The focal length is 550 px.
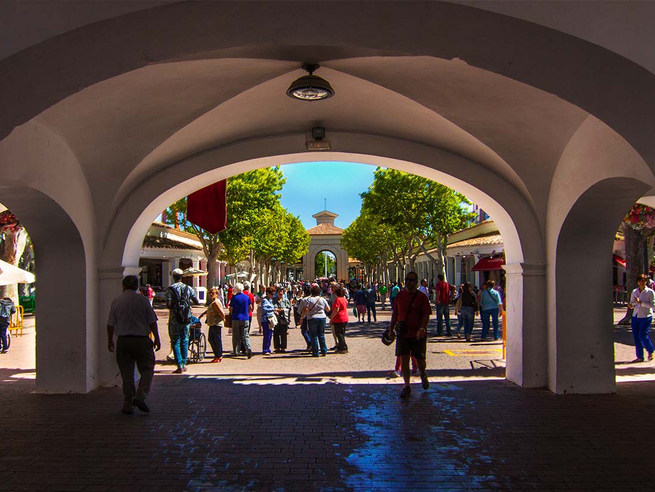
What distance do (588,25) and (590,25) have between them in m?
0.01

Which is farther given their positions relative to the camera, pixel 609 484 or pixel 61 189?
pixel 61 189

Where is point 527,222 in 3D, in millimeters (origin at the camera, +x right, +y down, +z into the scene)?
(2974, -348, 8201)

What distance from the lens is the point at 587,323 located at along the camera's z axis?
25.8 feet

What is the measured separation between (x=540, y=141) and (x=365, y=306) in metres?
13.9

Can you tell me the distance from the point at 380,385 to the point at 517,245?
2980 millimetres

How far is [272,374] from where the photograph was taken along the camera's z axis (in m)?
9.61

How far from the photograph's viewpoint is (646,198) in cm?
982

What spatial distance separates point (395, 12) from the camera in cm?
382

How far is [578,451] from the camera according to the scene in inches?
212

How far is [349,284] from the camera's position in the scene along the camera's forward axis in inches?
1539

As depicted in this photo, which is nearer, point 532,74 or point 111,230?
point 532,74

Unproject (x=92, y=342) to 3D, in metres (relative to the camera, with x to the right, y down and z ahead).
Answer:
(-3.48, 1.43, 8.20)

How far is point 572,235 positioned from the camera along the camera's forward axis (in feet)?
25.1

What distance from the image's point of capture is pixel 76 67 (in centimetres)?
397

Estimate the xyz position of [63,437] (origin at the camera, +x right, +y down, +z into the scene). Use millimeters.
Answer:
(-2846, 2054, 5962)

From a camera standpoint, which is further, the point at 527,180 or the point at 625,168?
the point at 527,180

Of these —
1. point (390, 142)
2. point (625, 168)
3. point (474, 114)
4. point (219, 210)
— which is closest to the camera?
point (625, 168)

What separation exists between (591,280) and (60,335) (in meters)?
7.66

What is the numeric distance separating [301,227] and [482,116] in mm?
54200

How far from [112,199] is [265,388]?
364cm

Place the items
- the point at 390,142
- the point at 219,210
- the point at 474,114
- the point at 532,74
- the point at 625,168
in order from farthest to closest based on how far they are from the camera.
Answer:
1. the point at 219,210
2. the point at 390,142
3. the point at 474,114
4. the point at 625,168
5. the point at 532,74

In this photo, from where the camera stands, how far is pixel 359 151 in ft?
28.5
